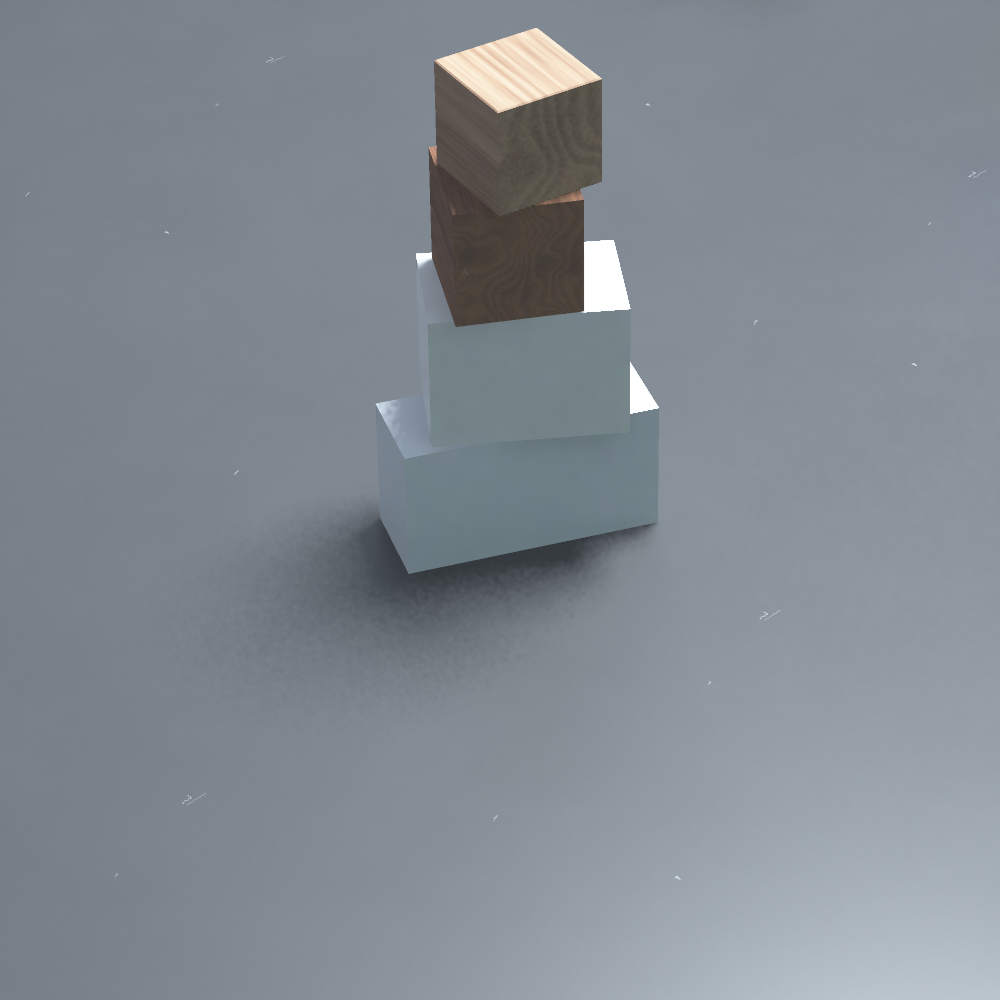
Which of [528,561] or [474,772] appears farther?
[528,561]

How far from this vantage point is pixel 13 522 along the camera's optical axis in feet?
4.581

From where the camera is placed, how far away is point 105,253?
1.535 m

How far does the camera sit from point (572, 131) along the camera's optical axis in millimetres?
1285

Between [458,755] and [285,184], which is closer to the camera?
[458,755]

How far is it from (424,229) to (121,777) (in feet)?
1.105

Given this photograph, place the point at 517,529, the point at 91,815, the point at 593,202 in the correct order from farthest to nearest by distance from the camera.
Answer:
1. the point at 593,202
2. the point at 517,529
3. the point at 91,815

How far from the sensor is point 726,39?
166.0 cm

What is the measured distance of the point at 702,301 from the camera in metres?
1.502

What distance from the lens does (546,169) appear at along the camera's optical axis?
50.70 inches

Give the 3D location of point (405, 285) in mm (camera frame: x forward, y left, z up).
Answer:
(1514, 36, 81)

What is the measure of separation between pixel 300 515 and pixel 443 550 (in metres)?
0.059

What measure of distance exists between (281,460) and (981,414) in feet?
0.823

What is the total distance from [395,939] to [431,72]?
1.710ft

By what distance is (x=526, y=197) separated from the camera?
1289mm

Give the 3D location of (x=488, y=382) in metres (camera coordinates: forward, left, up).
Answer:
(1.333, 0.004, 0.039)

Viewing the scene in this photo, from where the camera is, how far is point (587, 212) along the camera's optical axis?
1.554 meters
